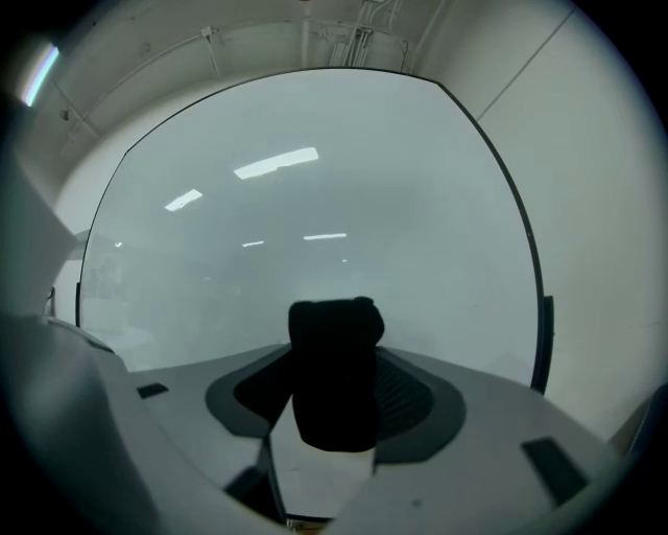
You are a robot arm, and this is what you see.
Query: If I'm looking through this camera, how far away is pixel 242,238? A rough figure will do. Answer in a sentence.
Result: It's about 13 cm away.
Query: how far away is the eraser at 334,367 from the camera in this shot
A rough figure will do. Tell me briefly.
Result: Depth: 8 cm.
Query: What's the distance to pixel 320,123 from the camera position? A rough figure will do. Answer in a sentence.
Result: Pixel 320,123 sits about 17 cm away.
